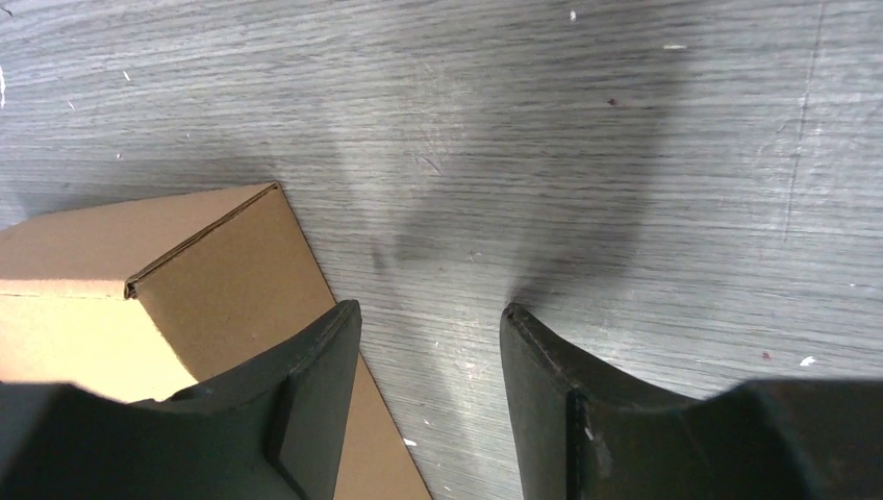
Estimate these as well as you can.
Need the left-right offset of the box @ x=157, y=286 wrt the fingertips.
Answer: 7.1 centimetres to the left
